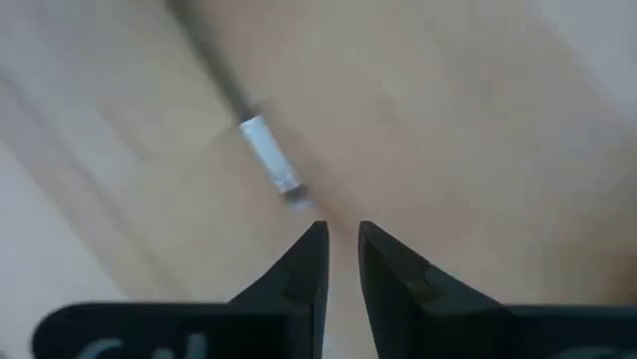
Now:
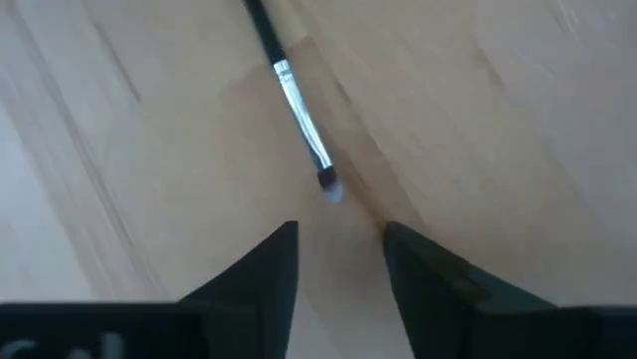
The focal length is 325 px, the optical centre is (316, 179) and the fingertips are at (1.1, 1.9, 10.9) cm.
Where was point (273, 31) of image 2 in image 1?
[239, 97]
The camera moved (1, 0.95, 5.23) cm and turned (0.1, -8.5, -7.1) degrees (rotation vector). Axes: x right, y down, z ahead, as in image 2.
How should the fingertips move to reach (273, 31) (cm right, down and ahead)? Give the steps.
Match in image 1: (239, 97)
Lens distortion: small
Corrected for the turn = (239, 97) rotated by (-0.1, 8.5, 7.1) degrees = (299, 94)
Shift in y = 94 - 31 = 63 px
Pixels from centre = 94 - 179 = -85 px
Depth = (focal length · move down - pixels from centre · move ahead) / shift = (325 · 0.95 - (-85) · 5.23) / 63 = (308.75 - (-444.55)) / 63 = 753.3 / 63 = 12.0 cm
Right of the camera = (x - centre x) · depth / focal length = (273 - 316) · 12.0 / 325 = -1.6 cm
Down from the camera = (y - centre y) · depth / focal length = (31 - 179) · 12.0 / 325 = -5.5 cm
Offset = (right, down, depth) - fingertips = (-1.6, -5.5, 12.0) - (1.1, 1.9, 10.9) = (-2.7, -7.4, 1.1) cm
Between the fingers? no
